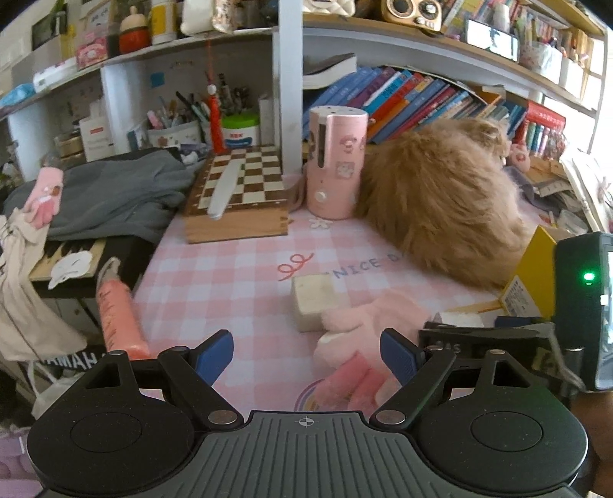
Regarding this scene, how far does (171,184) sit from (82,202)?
0.603 feet

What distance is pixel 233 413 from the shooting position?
60 mm

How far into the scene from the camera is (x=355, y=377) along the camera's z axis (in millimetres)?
217

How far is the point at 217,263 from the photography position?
0.362 meters

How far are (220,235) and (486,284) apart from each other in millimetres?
371

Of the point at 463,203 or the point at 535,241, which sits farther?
the point at 463,203

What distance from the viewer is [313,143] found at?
0.382 meters

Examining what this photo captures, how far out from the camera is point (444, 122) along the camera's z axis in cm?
48.7

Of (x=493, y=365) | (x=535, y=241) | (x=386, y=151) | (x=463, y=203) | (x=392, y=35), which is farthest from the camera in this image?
(x=392, y=35)

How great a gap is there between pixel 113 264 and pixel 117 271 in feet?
0.035

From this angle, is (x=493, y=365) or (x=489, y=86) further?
(x=489, y=86)

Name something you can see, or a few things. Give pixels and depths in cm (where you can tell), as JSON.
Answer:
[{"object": "yellow box", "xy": [531, 268], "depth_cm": 25.3}, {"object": "white charger", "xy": [460, 319]}, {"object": "pink fluffy glove", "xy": [364, 326], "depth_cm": 25.8}, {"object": "orange tube", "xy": [117, 318], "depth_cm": 23.5}, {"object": "cream block", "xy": [313, 303], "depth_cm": 27.8}, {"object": "pink-checked worktop", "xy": [230, 284], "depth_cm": 33.3}]

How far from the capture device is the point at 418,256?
1.155ft

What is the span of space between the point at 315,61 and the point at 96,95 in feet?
2.272

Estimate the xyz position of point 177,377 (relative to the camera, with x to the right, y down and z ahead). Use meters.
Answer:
(-0.039, 0.034, 0.075)

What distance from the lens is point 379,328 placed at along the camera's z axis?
0.263m

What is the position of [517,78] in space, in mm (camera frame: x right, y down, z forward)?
(587, -520, 510)

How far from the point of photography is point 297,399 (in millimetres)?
230
